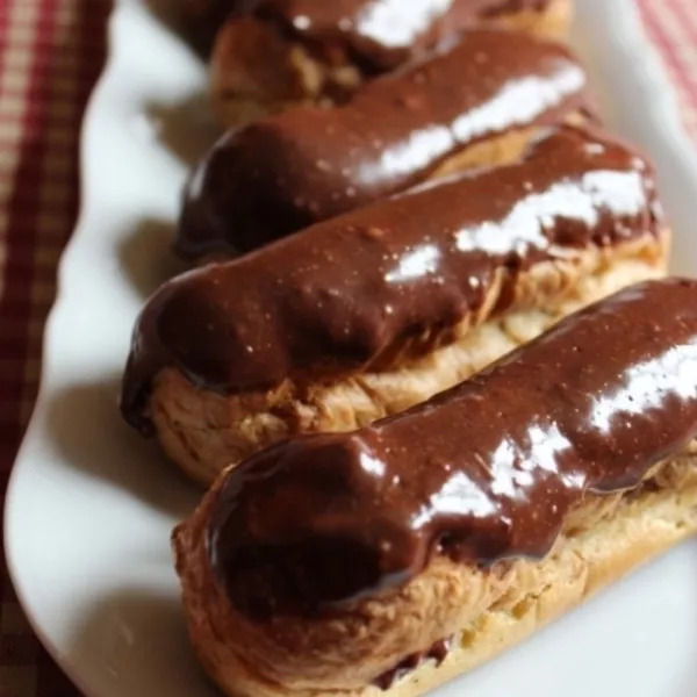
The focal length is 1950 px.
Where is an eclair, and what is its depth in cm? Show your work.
Location: (390, 299)
Edges: (126, 410), (655, 192)
Apparent size = √((655 - 126)² + (410 - 192)²) = 572 px
Real size ≈ 11.3 cm
Depth = focal length × real size / apparent size = 1950 × 11.3 / 572 = 38.5 cm
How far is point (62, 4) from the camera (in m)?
0.534
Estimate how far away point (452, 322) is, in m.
0.388
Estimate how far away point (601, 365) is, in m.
0.364
